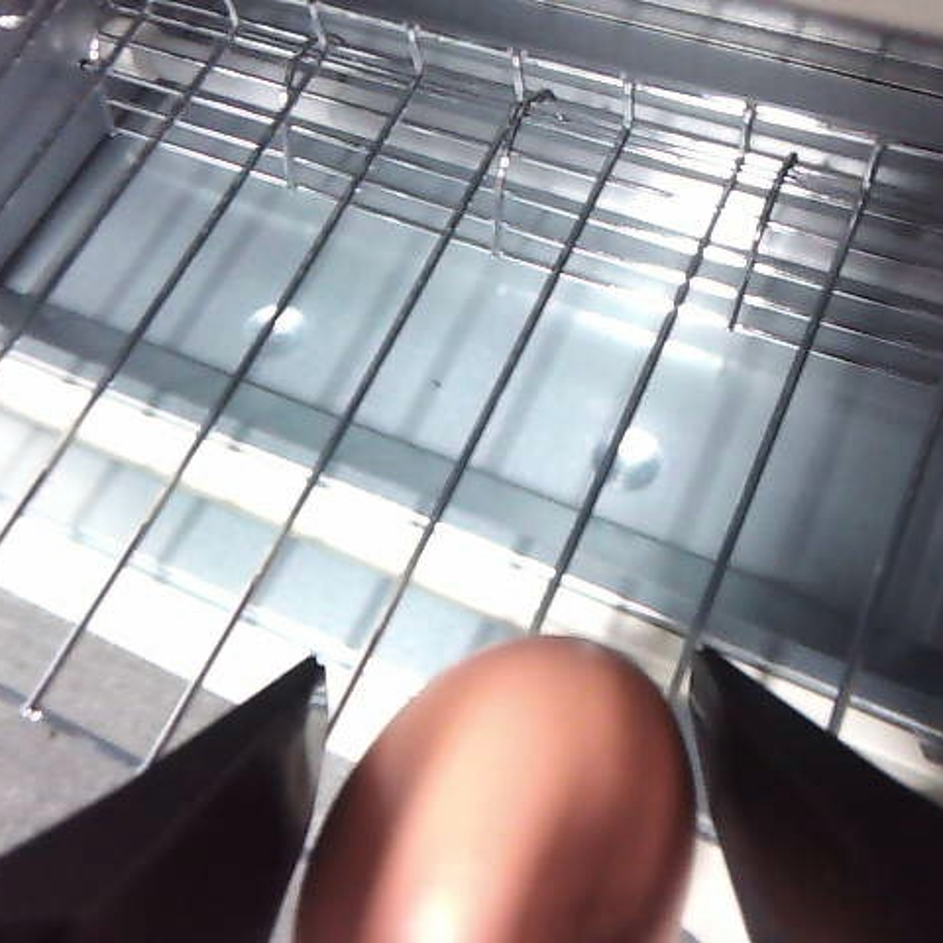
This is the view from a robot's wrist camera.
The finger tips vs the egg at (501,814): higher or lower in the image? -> higher
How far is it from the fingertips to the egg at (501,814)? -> 3.0 centimetres
